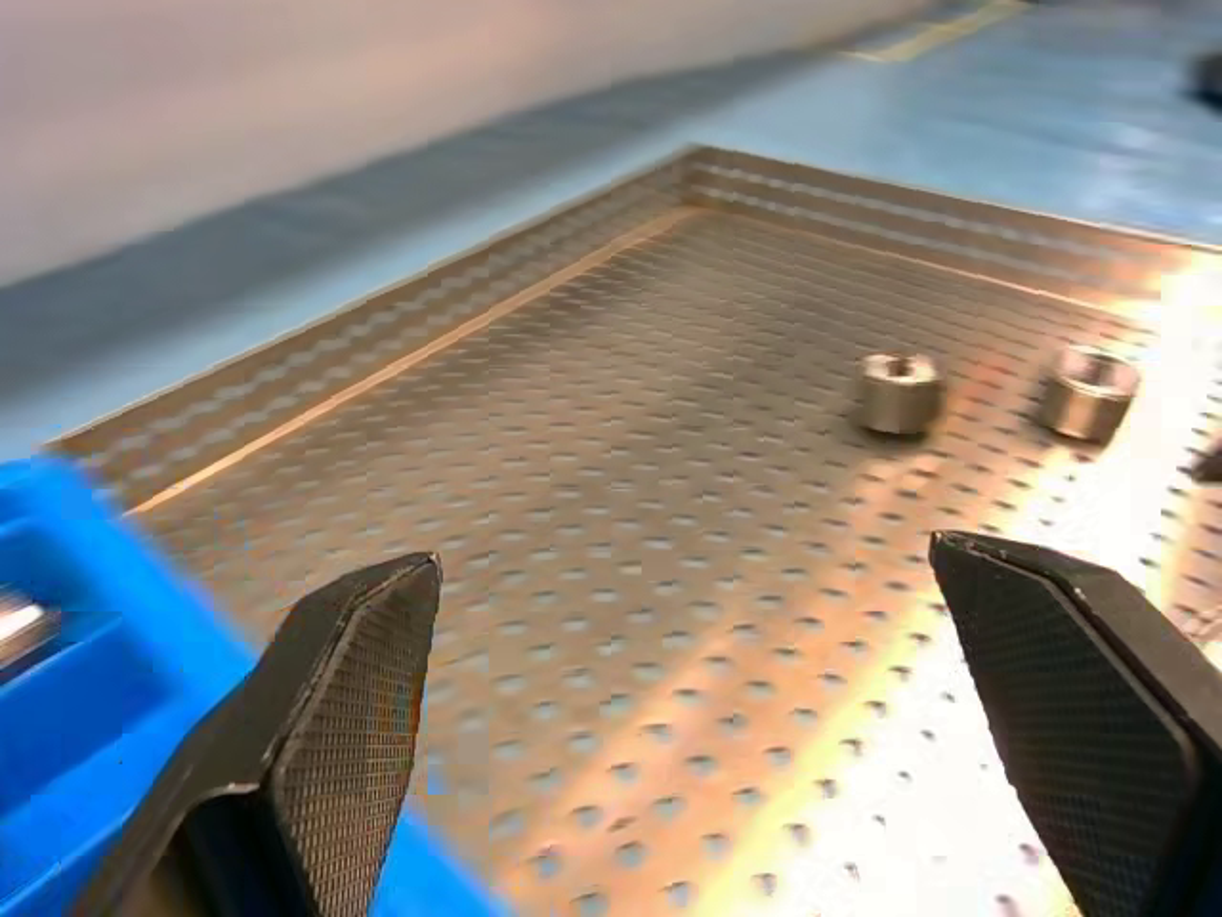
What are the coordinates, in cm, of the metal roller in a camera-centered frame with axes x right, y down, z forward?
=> (11.3, -2.9, 29.3)
